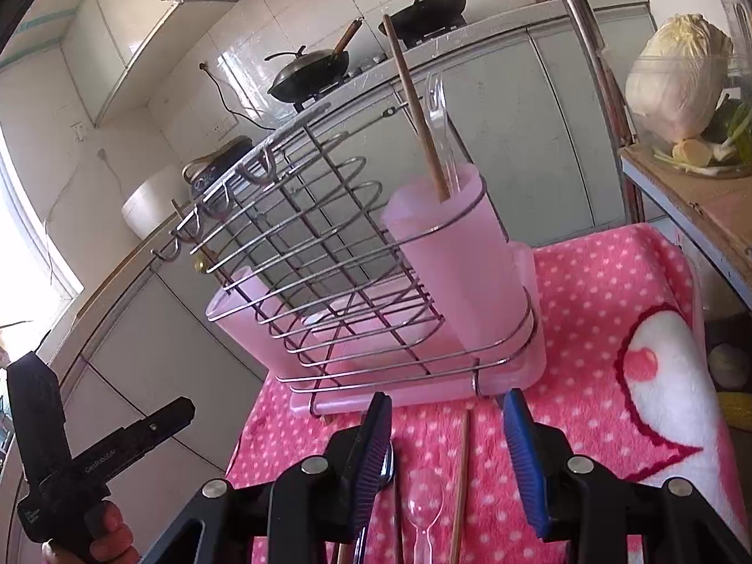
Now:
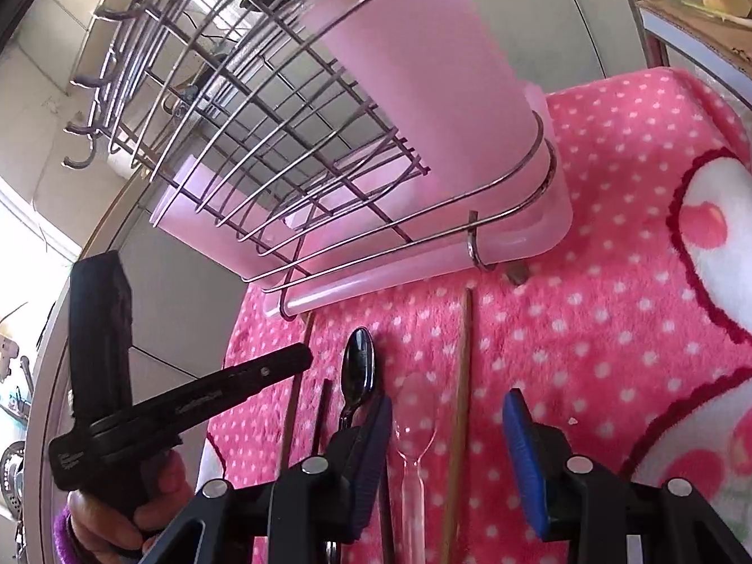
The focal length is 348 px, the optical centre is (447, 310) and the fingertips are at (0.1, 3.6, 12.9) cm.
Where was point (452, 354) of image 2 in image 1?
[455, 456]
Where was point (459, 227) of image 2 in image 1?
[466, 369]
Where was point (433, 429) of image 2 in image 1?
[439, 508]
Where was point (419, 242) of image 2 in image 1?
[435, 375]
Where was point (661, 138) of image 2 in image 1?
[619, 296]
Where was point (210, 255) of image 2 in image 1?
[251, 351]
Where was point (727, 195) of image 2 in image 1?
[661, 341]
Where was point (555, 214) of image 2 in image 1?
[534, 361]
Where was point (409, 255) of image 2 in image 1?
[425, 383]
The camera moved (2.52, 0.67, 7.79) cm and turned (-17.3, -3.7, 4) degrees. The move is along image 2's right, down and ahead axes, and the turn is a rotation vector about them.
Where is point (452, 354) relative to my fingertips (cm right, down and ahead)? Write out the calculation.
Same point in image 1: (455, 456)
Lens distortion: small
Corrected for the turn = (455, 456) rotated by (17.3, 3.7, -4) degrees = (482, 342)
Parallax in x = 482 - 452 = 30 px
Pixels from centre = 482 - 447 = 35 px
Depth = (focal length · move right - pixels from centre · move ahead) / parallax = (348 · 2.52 - 35 · 7.79) / 30 = (876.96 - 272.65) / 30 = 604.31 / 30 = 20.1 cm
Right of the camera = (x - centre x) · depth / focal length = (452 - 447) · 20.1 / 348 = 0.3 cm
Down from the camera = (y - centre y) · depth / focal length = (354 - 310) · 20.1 / 348 = 2.5 cm
Offset = (right, down, depth) - fingertips = (0.3, 2.5, 20.1) - (0.1, 3.6, 12.9) = (0.2, -1.1, 7.2) cm
Would closing now pinch that exact spot? no
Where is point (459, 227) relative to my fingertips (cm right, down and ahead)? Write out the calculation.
Same point in image 1: (466, 369)
Lens distortion: small
Corrected for the turn = (466, 369) rotated by (17.3, 3.7, -4) degrees = (489, 261)
Parallax in y = 261 - 227 = 34 px
Pixels from centre = 261 - 310 = -49 px
Depth = (focal length · move down - pixels from centre · move ahead) / parallax = (348 · 0.67 - (-49) · 7.79) / 34 = (233.16 - (-381.71)) / 34 = 614.87 / 34 = 18.1 cm
Right of the camera = (x - centre x) · depth / focal length = (459 - 447) · 18.1 / 348 = 0.6 cm
Down from the camera = (y - centre y) · depth / focal length = (227 - 310) · 18.1 / 348 = -4.3 cm
Offset = (right, down, depth) - fingertips = (0.6, -4.3, 18.1) - (0.1, 3.6, 12.9) = (0.5, -7.9, 5.2) cm
Would closing now pinch that exact spot? no
